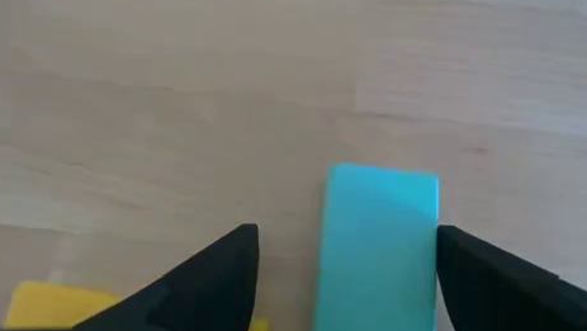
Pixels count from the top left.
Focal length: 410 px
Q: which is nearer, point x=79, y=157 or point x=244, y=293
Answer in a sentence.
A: The closer one is point x=244, y=293.
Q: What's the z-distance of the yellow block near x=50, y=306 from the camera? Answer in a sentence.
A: The depth is 10.5 centimetres.
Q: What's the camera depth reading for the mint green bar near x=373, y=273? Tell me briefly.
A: About 10.1 centimetres.
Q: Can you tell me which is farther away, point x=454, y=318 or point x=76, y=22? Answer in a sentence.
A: Point x=76, y=22 lies farther out.
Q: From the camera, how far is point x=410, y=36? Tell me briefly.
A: Somewhere near 13.5 centimetres.
